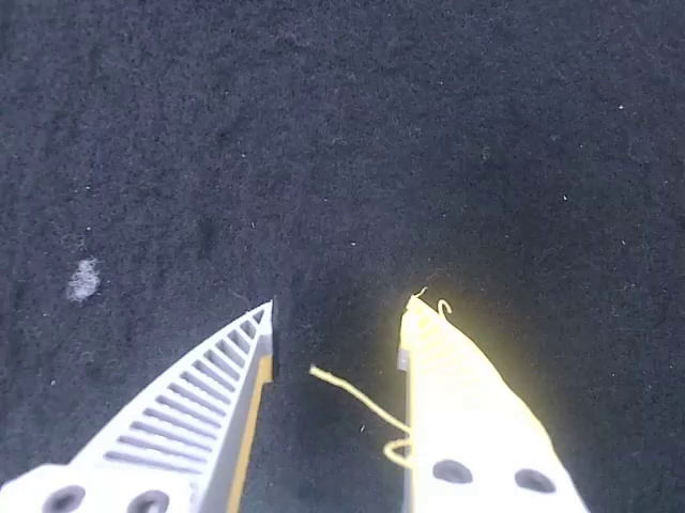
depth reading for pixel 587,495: 160 millimetres
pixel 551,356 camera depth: 168 millimetres
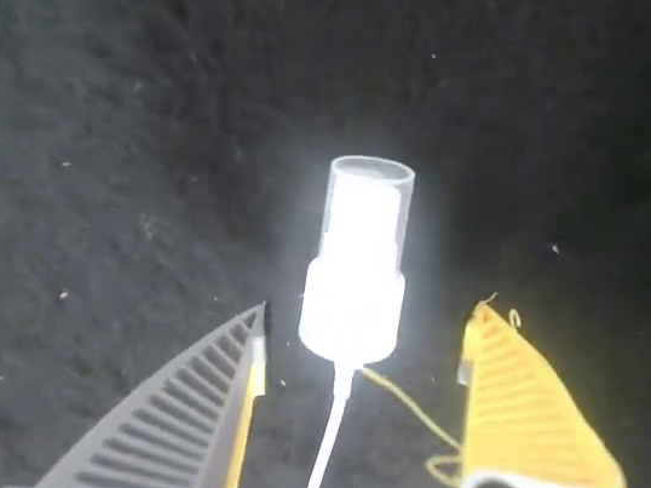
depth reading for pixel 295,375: 150 millimetres
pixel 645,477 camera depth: 169 millimetres
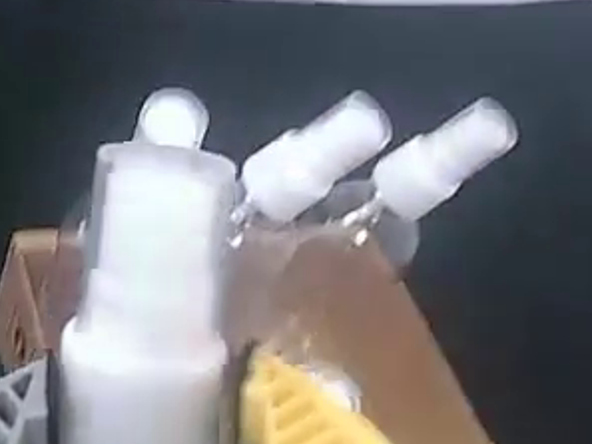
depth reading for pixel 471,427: 367 millimetres
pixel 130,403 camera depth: 125 millimetres
